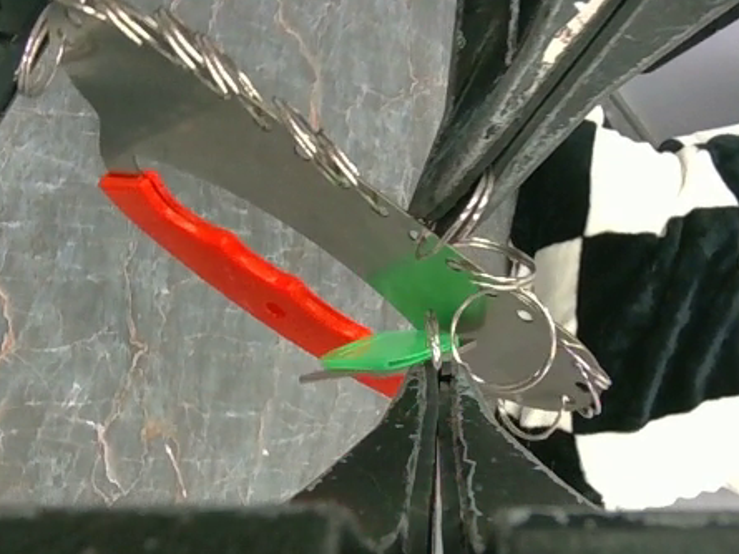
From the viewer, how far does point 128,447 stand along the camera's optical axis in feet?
1.322

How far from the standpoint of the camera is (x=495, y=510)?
0.247ft

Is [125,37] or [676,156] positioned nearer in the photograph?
[125,37]

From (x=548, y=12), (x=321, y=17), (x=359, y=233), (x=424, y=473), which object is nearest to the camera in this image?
(x=424, y=473)

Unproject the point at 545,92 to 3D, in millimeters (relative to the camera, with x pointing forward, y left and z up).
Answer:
(137, -34, 36)

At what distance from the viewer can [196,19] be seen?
439 mm

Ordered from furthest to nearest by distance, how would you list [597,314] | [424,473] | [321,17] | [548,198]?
[548,198], [597,314], [321,17], [424,473]

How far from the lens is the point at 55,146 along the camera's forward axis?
0.385 metres

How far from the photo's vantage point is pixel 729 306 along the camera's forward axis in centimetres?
51.3

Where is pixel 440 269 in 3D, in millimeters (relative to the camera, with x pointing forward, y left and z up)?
(155, -16, 2)

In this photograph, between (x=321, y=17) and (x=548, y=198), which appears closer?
(x=321, y=17)

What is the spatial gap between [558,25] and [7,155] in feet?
1.045

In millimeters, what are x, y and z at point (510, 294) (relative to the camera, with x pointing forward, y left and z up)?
(152, -31, -4)

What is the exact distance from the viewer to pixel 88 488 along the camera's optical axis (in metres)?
0.388

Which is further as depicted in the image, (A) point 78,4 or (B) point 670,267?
(B) point 670,267

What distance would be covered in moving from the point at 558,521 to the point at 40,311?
0.385m

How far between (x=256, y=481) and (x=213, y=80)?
34.9 cm

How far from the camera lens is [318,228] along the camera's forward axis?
0.543 feet

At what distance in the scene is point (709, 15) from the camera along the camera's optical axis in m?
0.131

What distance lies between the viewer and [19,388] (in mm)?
369

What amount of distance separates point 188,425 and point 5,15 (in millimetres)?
230

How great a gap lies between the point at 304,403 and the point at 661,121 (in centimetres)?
62.8

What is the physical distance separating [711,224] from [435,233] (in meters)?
0.446
